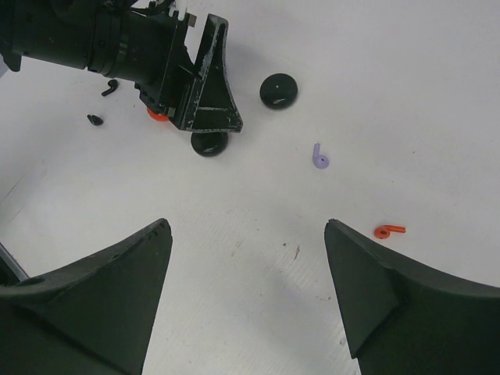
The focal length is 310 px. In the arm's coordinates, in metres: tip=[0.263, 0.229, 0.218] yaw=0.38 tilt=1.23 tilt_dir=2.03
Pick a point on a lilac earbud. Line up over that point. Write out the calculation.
Lilac earbud: at (320, 160)
Going straight down, the gripper lands at: (291, 265)
Error right in the image ≈ 0.041 m
Error up in the image ≈ 0.116 m
Image right, in the arm's axes = (cos(yaw), sin(yaw)) = (cos(0.38), sin(0.38)) = (0.929, 0.371)
Image up, in the arm's axes = (-sin(yaw), cos(yaw)) = (-0.371, 0.929)
Move = error right · image right + error up · image up = 0.041 · (0.929, 0.371) + 0.116 · (-0.371, 0.929) = (-0.005, 0.123) m
New position = tip + move = (0.263, 0.229) + (-0.005, 0.123) = (0.258, 0.352) m
Length of the move = √((-0.005)² + 0.123²) = 0.123 m
Lined up before moving (within 0.02 m)? 0.123 ≥ 0.02, so no
